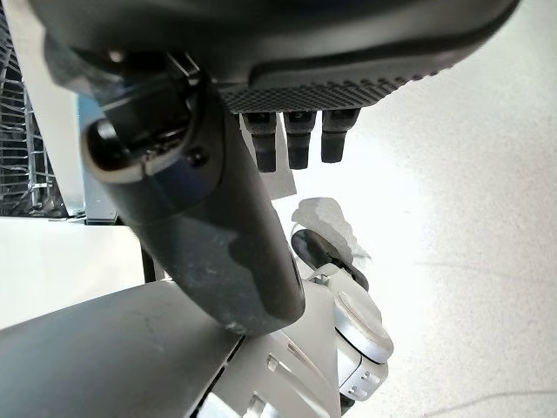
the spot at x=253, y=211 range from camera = 7.0 centimetres
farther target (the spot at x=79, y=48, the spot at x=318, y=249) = The spot at x=318, y=249
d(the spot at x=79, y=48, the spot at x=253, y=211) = 4.6 centimetres
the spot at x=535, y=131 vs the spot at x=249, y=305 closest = The spot at x=249, y=305
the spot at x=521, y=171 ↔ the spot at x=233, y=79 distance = 73.6 centimetres
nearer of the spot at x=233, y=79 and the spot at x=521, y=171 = The spot at x=233, y=79
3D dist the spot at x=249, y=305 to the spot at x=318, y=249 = 49.1 centimetres
